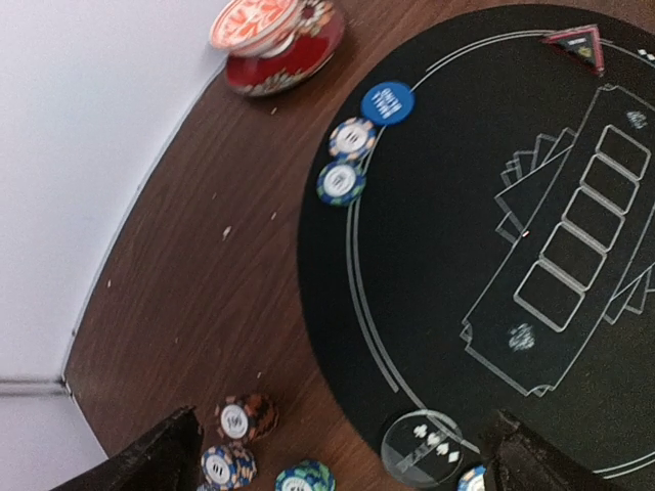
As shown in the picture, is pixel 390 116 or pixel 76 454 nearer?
pixel 390 116

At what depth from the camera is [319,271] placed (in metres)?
0.283

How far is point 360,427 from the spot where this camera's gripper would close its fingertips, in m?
0.171

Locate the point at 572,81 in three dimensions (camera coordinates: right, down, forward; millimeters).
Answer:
(212, -157, 232)

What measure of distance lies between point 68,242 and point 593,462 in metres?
0.612

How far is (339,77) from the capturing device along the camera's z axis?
12.73 inches

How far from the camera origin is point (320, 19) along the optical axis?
34.2 centimetres

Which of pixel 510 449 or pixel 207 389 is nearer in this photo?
pixel 510 449

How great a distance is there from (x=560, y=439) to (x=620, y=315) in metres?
0.100

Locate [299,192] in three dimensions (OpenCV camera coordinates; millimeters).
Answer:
(-34, -57, 309)

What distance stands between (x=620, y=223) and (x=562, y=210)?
5.1 cm

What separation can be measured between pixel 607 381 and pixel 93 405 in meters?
0.580

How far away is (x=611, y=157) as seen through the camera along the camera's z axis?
8.29 inches

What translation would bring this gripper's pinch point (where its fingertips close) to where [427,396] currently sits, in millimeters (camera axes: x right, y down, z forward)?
(65, 49, 138)

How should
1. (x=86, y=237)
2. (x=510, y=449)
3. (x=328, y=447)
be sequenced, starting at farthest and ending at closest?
1. (x=86, y=237)
2. (x=328, y=447)
3. (x=510, y=449)

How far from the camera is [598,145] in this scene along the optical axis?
21.6cm

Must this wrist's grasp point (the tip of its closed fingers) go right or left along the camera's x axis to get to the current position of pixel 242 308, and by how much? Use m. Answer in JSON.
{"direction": "left", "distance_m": 0.088}

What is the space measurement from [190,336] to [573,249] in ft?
1.154

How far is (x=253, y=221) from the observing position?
322 millimetres

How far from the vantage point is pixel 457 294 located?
239 millimetres

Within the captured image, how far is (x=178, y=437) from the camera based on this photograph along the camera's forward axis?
80 mm

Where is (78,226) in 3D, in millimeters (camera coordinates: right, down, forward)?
(-349, -40, 375)

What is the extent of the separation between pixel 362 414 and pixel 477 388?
89 millimetres

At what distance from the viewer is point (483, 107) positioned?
259 mm

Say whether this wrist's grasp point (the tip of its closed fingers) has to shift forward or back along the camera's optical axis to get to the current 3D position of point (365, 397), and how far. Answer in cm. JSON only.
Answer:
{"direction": "forward", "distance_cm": 15.4}

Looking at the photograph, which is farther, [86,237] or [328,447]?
[86,237]

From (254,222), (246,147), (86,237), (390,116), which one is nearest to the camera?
(390,116)
